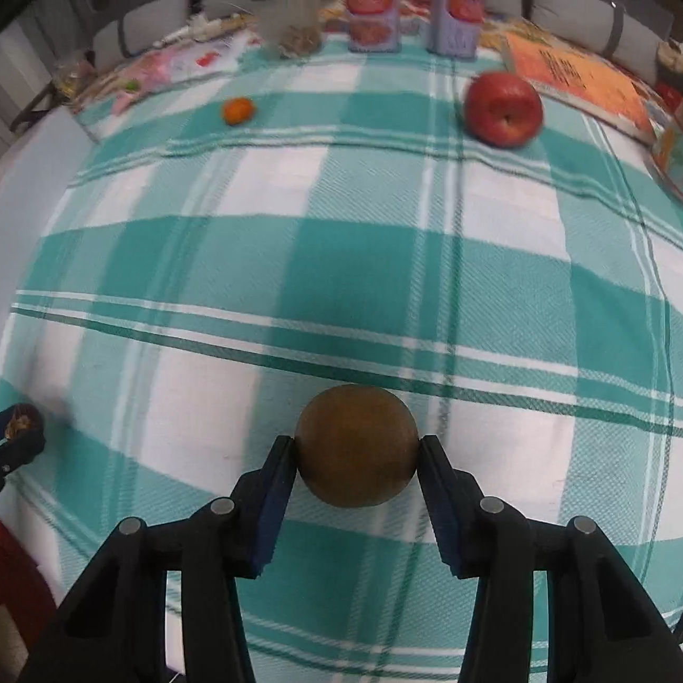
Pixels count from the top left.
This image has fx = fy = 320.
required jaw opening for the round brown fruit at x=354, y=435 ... 2 inches.
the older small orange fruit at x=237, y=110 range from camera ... 9 inches.
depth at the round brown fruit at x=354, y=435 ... 4 inches.
